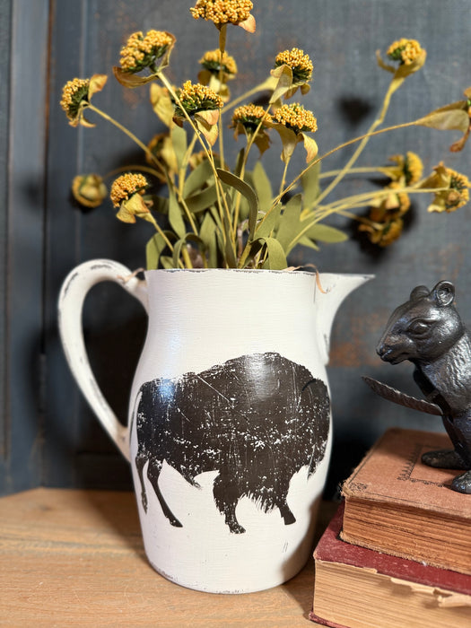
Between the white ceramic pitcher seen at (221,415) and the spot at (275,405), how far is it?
approx. 3.4 cm

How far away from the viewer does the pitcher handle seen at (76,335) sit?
approx. 49.4 cm

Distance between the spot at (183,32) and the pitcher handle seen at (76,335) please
approx. 27.1 cm

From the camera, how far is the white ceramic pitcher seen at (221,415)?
approx. 40.6 cm

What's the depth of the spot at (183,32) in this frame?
approx. 57.1 cm

